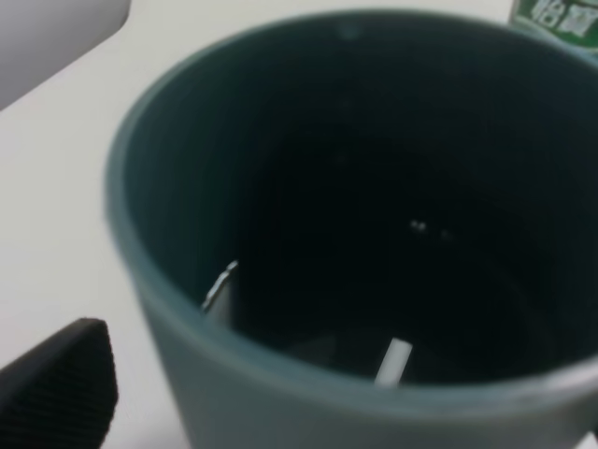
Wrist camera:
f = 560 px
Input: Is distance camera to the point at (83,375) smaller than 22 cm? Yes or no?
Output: Yes.
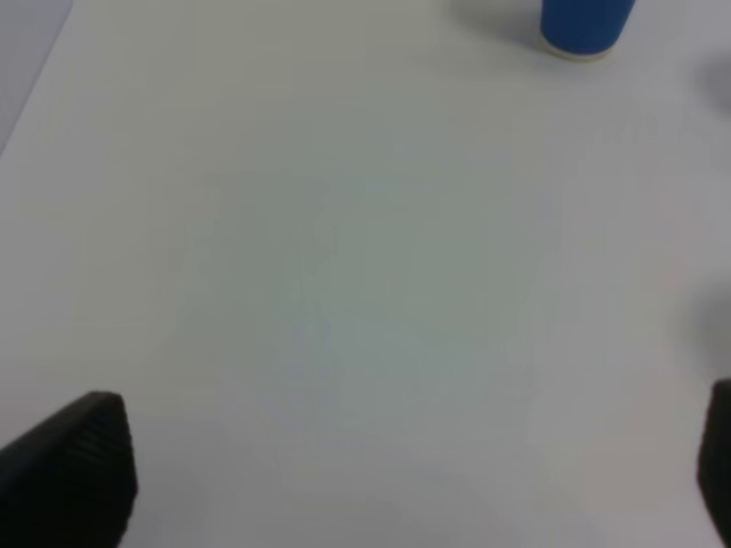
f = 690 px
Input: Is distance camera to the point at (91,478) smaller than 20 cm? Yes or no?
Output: Yes.
